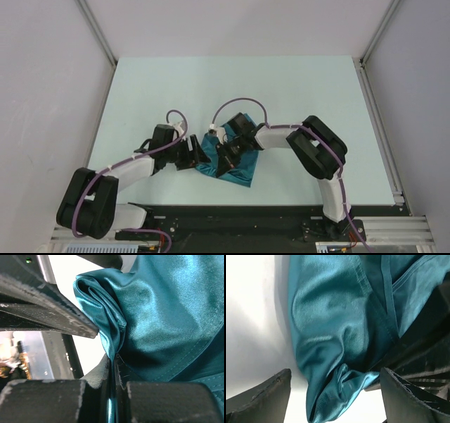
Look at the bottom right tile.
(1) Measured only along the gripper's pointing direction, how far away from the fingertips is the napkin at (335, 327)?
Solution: 3.1 cm
